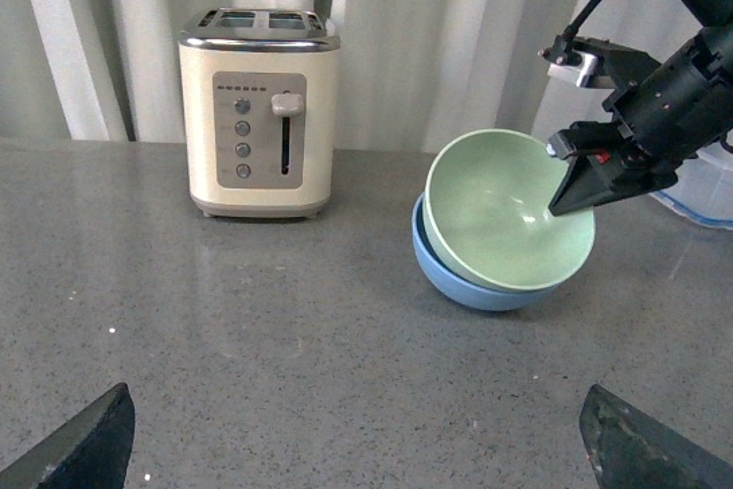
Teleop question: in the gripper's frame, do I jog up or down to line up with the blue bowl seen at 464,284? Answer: Down.
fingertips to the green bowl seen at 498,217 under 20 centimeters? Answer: No.
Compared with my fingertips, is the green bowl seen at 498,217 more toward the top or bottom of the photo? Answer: Top.
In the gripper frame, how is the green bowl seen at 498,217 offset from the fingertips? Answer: Right 16.8 centimeters, then down 11.5 centimeters, then forward 37.2 centimeters.
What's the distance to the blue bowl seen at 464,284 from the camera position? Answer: 42.5 centimeters.
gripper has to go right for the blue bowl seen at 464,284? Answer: Yes.
